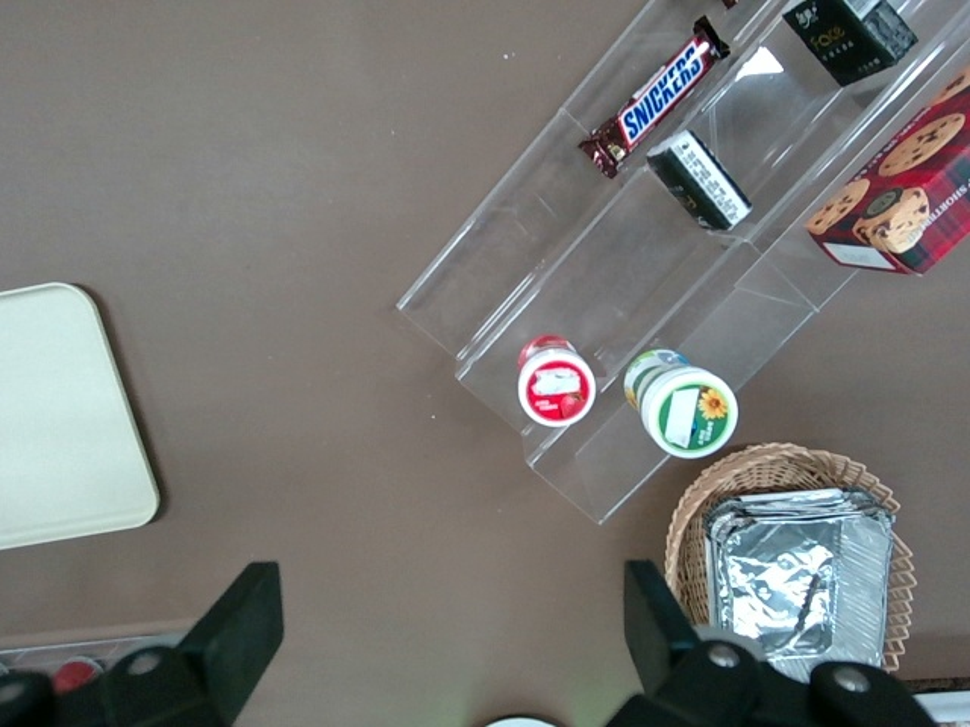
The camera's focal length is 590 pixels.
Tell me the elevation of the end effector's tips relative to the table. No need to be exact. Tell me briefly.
The fingertips are 433 millimeters off the table.
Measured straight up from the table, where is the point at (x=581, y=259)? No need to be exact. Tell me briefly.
Measured up from the table, the point at (x=581, y=259) is at 83 millimeters.
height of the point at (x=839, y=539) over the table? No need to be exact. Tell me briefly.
Relative to the table, the height of the point at (x=839, y=539) is 69 millimeters.
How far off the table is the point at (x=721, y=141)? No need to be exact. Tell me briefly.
The point at (x=721, y=141) is 21 millimeters above the table.
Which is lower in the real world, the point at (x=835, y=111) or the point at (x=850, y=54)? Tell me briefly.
Of the point at (x=835, y=111) and the point at (x=850, y=54), the point at (x=835, y=111) is lower.
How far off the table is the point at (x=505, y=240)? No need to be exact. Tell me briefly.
The point at (x=505, y=240) is 0 millimeters above the table.
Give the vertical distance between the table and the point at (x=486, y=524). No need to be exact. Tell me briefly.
Relative to the table, the height of the point at (x=486, y=524) is 0 millimeters.
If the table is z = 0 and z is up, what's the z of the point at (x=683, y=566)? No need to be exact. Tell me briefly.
The point at (x=683, y=566) is 42 millimeters above the table.
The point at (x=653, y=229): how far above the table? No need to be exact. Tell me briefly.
The point at (x=653, y=229) is 82 millimeters above the table.
